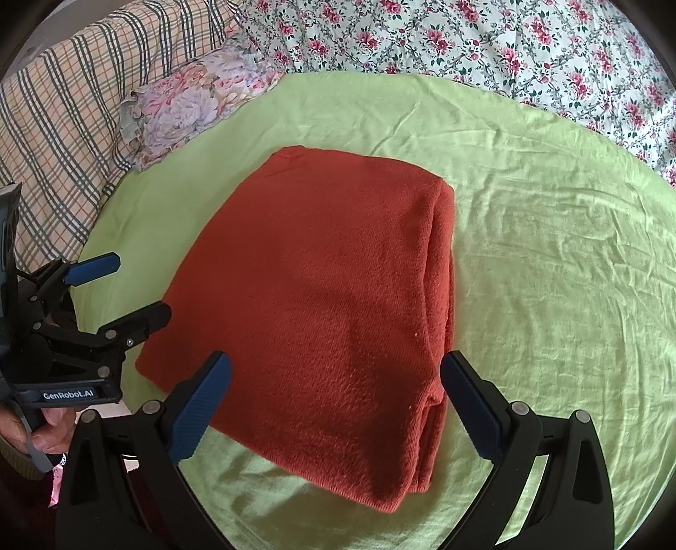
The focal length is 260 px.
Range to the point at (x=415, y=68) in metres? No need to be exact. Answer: Looks like 0.39 metres.
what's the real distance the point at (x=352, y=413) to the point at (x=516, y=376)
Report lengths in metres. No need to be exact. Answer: It's about 0.12 metres.
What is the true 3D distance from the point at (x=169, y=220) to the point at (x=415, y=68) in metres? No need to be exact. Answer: Looks like 0.54 metres.
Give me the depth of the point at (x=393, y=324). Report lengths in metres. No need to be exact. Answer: 0.16 metres, roughly.
